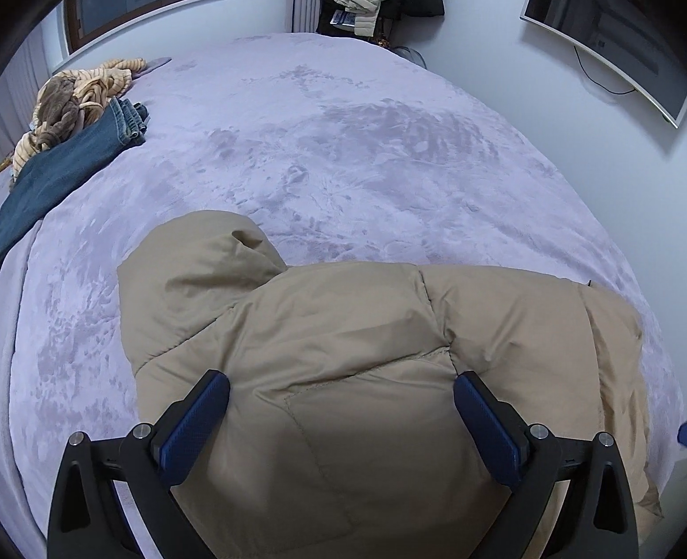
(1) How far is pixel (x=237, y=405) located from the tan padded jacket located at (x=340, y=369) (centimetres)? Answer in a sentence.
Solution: The vector from pixel (x=237, y=405) to the tan padded jacket located at (x=340, y=369) has a length of 4.9 cm.
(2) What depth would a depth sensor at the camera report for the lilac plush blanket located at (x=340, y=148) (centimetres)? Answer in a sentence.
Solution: The image puts the lilac plush blanket located at (x=340, y=148) at a depth of 31.1 cm.
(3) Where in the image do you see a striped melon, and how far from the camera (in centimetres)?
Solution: I can't tell, because I don't see any striped melon.
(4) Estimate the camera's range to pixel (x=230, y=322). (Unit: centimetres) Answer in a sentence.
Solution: By my estimate, pixel (x=230, y=322) is 12.3 cm from the camera.
